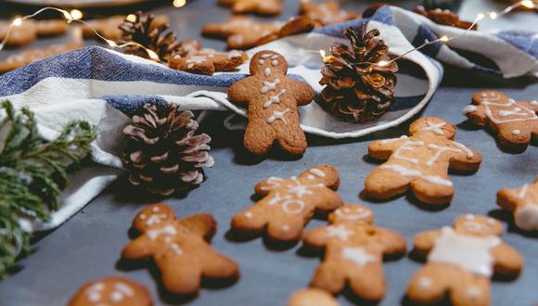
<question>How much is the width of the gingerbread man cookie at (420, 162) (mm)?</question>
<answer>About 53 millimeters</answer>
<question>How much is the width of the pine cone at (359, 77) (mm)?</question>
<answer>About 53 millimeters</answer>
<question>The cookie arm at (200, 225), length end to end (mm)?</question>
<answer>About 22 millimeters</answer>
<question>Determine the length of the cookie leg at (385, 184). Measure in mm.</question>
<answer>About 29 millimeters</answer>
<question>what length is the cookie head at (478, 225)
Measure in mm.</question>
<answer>About 28 millimeters</answer>
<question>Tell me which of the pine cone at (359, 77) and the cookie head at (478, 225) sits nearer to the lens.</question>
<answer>The cookie head</answer>
